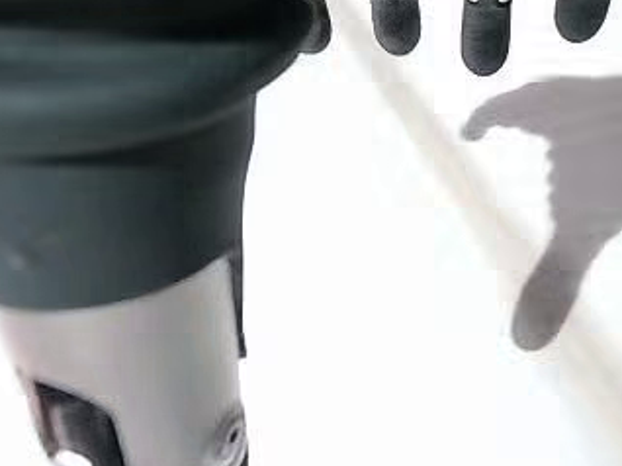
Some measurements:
Prompt: Report the point-to-point distance between point <229, 394> and point <137, 20>. [cm] Digits only.
Response: 4.7

Prompt: Verify: point <229, 394> has smaller depth from the camera than point <137, 20>.
Response: No.

Prompt: Need depth of point <141, 255> from the camera. [cm] Digits only.
Response: 6.4

Prompt: What's the camera depth reading for point <218, 16> in cm? Digits only.
Response: 5.7

